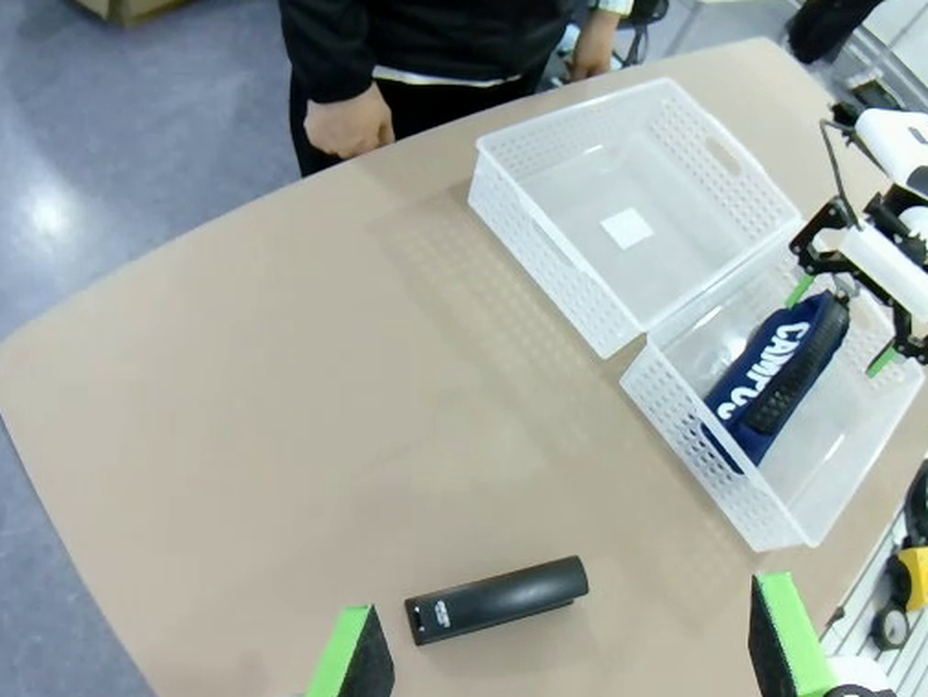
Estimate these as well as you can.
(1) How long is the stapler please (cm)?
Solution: 11.9 cm
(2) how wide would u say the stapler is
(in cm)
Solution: 3.1 cm
